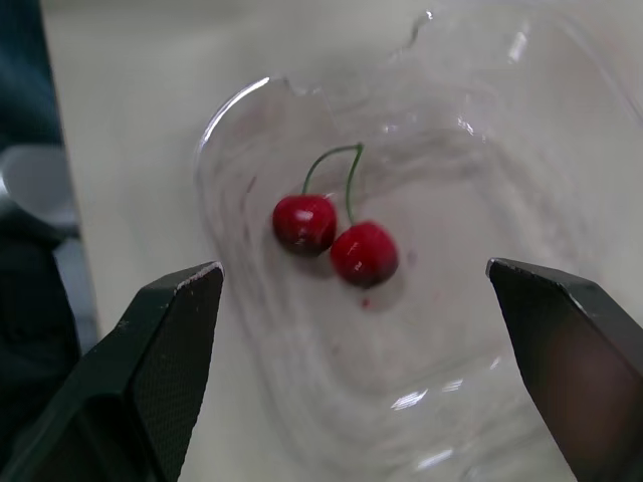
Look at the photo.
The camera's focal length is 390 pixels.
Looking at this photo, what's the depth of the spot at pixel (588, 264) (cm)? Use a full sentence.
The estimated depth of the spot at pixel (588, 264) from the camera is 18.1 cm.

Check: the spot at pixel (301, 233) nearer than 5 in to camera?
No

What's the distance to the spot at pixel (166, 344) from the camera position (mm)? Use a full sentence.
The distance between the lens and the spot at pixel (166, 344) is 66 mm.

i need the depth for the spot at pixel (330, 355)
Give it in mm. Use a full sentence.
From the lens, the spot at pixel (330, 355) is about 184 mm away.

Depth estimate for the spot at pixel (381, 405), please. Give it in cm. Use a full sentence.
The spot at pixel (381, 405) sits 17.8 cm from the camera.

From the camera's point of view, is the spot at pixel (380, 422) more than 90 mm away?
Yes

